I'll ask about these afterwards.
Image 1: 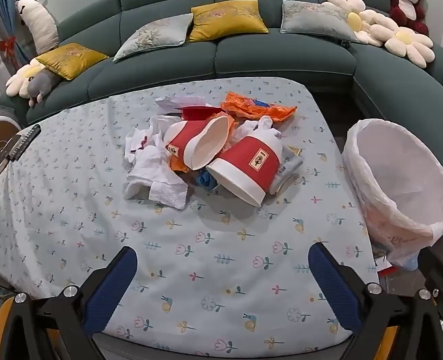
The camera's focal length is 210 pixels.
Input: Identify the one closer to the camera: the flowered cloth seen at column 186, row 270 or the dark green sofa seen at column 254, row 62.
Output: flowered cloth
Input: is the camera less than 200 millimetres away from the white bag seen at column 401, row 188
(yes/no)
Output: no
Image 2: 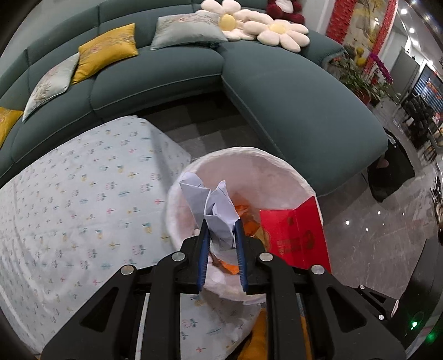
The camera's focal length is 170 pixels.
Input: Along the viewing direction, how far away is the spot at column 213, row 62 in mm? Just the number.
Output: 721
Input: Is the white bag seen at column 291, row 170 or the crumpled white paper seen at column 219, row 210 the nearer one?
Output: crumpled white paper
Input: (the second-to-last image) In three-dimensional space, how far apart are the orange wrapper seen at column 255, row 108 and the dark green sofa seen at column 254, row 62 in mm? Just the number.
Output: 591
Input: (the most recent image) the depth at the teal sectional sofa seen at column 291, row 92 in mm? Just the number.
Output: 566
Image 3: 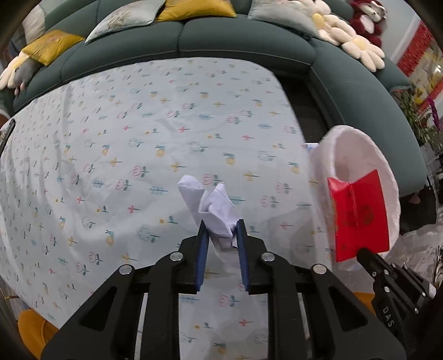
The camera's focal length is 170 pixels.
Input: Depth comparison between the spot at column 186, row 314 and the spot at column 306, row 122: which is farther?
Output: spot at column 306, row 122
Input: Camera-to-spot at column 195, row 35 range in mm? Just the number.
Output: 556
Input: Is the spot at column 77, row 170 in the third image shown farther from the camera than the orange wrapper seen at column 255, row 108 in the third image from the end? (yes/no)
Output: no
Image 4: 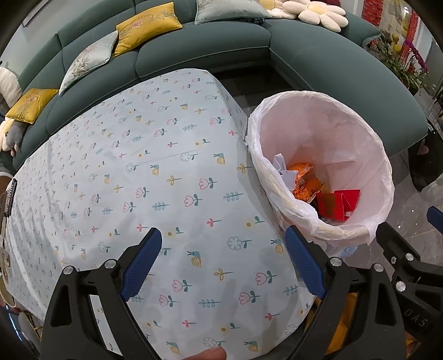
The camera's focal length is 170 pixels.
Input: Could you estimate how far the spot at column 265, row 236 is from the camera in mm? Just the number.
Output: 185
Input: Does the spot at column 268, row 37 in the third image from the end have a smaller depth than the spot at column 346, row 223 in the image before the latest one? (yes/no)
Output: no
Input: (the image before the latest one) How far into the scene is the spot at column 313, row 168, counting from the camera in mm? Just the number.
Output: 241
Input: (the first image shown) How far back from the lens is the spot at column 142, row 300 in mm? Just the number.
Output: 214
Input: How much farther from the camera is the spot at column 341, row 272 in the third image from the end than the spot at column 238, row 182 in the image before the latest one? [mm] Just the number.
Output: 401
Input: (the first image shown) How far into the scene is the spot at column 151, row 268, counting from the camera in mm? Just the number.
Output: 241
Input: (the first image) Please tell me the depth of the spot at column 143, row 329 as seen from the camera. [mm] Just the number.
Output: 189
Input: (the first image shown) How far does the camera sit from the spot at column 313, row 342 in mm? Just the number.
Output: 163
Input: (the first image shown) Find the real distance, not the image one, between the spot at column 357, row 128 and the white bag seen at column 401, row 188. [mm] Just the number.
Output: 231
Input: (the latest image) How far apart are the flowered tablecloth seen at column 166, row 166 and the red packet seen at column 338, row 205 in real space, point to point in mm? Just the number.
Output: 303
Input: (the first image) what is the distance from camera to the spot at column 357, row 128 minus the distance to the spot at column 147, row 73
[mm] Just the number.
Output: -569
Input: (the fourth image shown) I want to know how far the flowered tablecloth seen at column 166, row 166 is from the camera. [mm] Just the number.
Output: 241
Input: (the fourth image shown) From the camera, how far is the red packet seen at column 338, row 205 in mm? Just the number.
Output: 258
